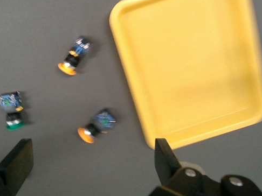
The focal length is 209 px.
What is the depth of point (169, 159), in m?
0.12
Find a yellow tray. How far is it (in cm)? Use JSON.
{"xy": [193, 49], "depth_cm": 44.2}
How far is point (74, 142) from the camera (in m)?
0.49
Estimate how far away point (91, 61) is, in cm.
44.7
